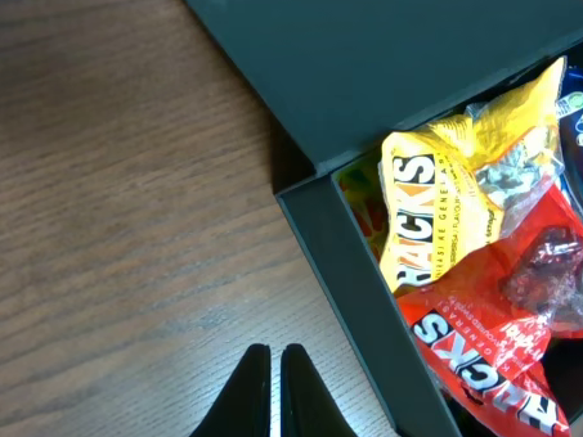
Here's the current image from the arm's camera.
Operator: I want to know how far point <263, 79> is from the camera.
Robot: 20.4 cm
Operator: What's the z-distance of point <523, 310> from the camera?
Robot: 22.4 cm
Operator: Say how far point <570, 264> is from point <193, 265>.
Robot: 21.7 cm
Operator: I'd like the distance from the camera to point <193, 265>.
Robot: 24.7 cm
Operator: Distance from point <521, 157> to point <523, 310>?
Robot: 8.0 cm
